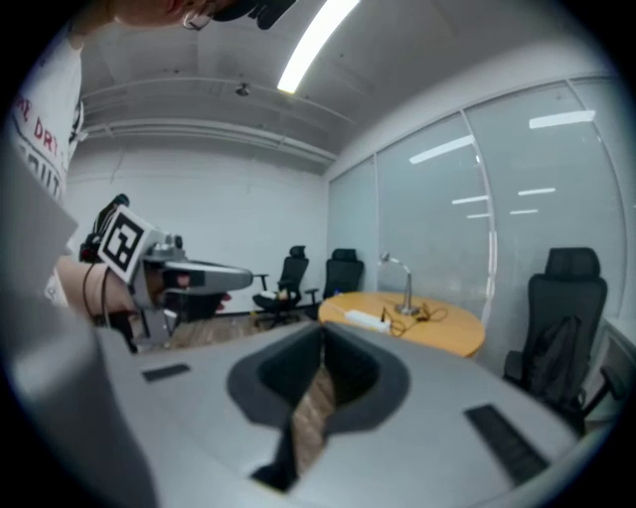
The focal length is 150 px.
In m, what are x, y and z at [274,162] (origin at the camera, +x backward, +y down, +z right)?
(-2.403, -1.590, -0.844)

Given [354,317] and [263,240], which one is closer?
[354,317]

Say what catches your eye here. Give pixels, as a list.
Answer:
- lamp (405, 291)

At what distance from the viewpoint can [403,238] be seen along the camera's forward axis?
54.06 inches

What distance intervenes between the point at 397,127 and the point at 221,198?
2628 millimetres

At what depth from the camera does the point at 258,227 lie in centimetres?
228.2

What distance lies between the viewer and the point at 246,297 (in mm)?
2192

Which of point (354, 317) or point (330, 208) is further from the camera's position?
point (330, 208)

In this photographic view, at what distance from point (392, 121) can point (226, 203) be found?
259.1 centimetres

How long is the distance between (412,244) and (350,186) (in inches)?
51.36

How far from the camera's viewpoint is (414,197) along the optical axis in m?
1.257

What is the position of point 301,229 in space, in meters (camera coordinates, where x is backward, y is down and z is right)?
(-2.597, -0.362, -0.352)

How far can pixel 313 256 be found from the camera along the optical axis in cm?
268.3

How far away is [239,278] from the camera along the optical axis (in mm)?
172

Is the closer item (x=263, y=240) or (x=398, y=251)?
(x=398, y=251)

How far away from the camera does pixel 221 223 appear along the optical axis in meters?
2.020

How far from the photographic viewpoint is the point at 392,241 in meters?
1.493

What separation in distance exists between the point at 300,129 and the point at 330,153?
882mm
